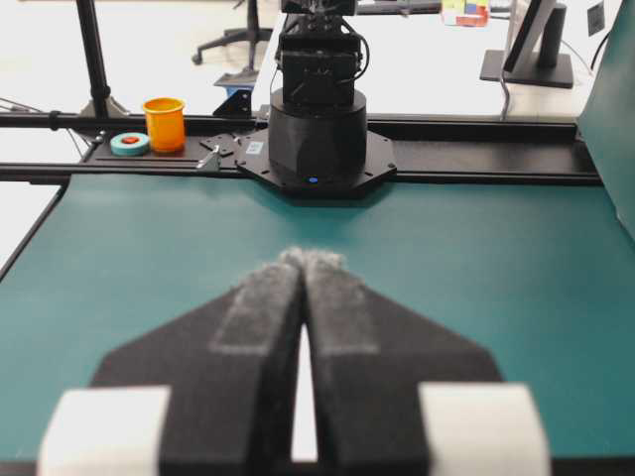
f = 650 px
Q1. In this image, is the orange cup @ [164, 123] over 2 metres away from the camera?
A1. Nope.

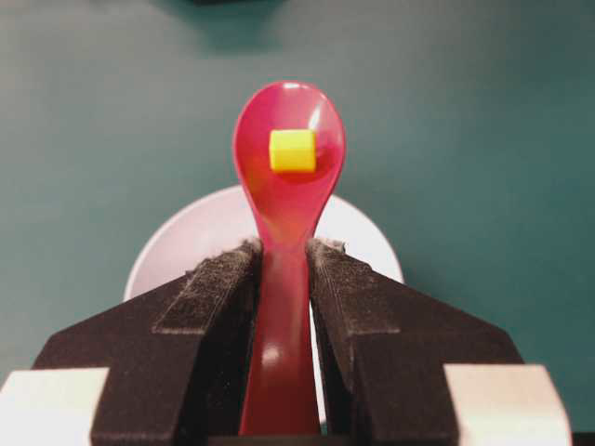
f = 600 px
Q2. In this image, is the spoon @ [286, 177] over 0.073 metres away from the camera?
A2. Yep.

